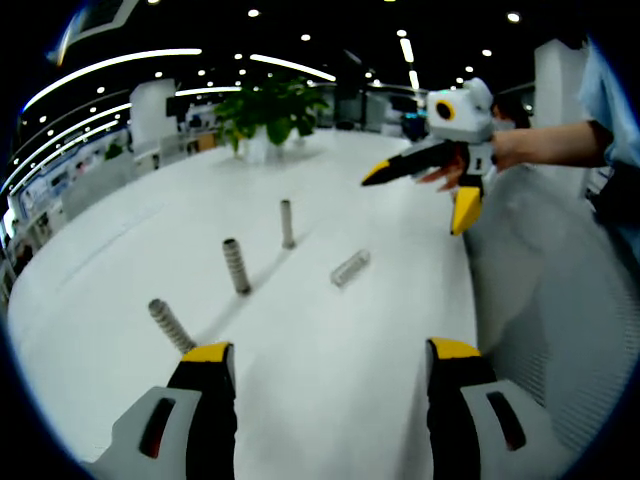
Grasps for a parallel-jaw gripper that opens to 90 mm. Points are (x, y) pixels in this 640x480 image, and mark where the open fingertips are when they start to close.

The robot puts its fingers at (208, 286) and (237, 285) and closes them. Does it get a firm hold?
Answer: No

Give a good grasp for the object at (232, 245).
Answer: [[209, 270], [269, 267]]

